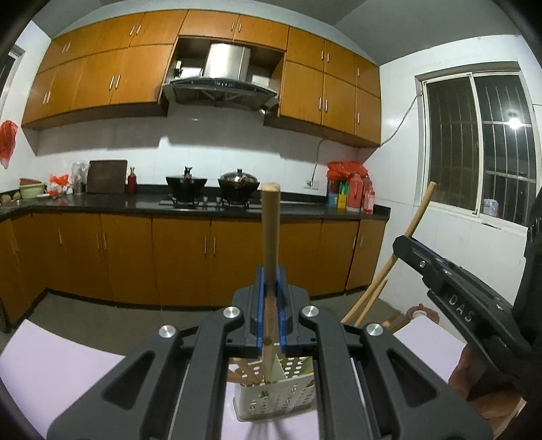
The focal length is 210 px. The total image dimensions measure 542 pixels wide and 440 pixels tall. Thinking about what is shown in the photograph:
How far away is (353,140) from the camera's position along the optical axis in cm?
188.1

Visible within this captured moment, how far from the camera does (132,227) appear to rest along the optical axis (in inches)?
43.22

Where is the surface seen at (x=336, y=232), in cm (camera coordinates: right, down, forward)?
(52.5, 8.9, 159.7)

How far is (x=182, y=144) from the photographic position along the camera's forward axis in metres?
1.60

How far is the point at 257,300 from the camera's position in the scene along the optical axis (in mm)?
92

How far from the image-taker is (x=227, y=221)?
1.30 m

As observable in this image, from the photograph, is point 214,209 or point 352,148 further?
point 352,148

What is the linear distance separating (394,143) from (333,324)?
2129mm

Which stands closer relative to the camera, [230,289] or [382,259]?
[230,289]

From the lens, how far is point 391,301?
63.63 inches

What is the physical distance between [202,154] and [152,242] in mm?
893

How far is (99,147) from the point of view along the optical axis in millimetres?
1321

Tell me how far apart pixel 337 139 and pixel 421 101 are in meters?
1.00

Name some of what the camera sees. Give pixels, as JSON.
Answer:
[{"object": "round wooden chopstick", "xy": [270, 237]}]

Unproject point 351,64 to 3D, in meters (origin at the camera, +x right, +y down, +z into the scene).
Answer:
(0.819, -1.574, 1.528)

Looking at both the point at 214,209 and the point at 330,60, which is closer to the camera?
the point at 214,209

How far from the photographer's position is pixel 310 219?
149.2cm

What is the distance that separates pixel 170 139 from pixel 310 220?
4.447 ft
